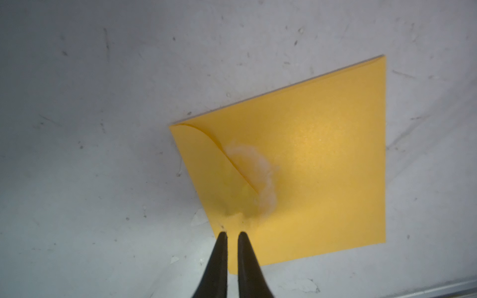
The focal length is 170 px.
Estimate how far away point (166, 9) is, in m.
0.075
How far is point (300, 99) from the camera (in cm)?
8.4
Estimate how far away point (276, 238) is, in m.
0.115
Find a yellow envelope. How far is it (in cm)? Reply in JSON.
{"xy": [284, 156], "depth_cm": 9.5}
